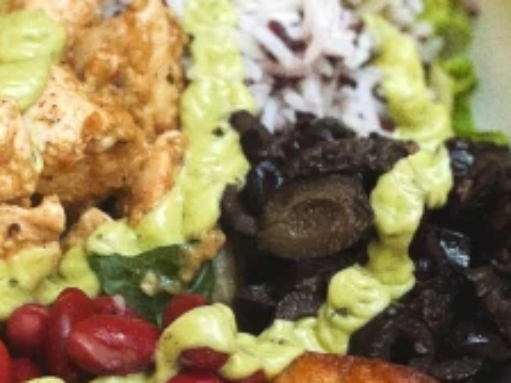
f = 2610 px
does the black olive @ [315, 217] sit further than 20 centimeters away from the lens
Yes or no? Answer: yes
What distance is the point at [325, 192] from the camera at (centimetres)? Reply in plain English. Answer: Relative to the camera, the point at [325, 192] sits at a depth of 44.8 centimeters.
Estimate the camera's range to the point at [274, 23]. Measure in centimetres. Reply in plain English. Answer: In camera coordinates, the point at [274, 23] has a depth of 48.8 centimeters.
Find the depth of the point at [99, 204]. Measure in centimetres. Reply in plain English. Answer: The distance from the camera to the point at [99, 204] is 47.1 centimeters.
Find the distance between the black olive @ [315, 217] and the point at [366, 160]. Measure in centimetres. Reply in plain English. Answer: The Euclidean distance from the black olive @ [315, 217] to the point at [366, 160] measures 1.5 centimeters.
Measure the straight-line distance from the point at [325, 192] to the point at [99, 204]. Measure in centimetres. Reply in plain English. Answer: The 3D distance between the point at [325, 192] and the point at [99, 204] comes to 4.4 centimeters.
